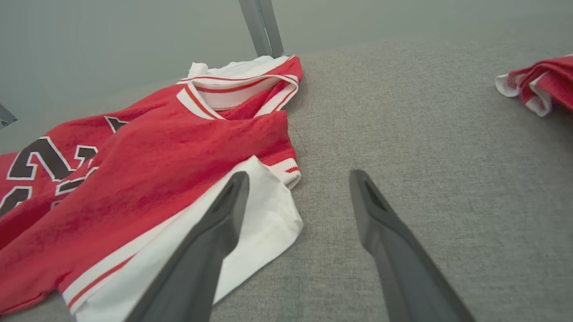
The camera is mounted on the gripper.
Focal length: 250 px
Estimate the camera's range to the collar at [238, 89]. About 9.8 inches
Estimate the camera's range to pixel [261, 296]. About 5.2 inches
Checking: how far is pixel [400, 38] from my camera right now? About 12.1 inches
Depth to pixel [345, 28], please. About 23.9 inches
Between the collar at [238, 89] and pixel [143, 36], how far is it? About 22.9 inches
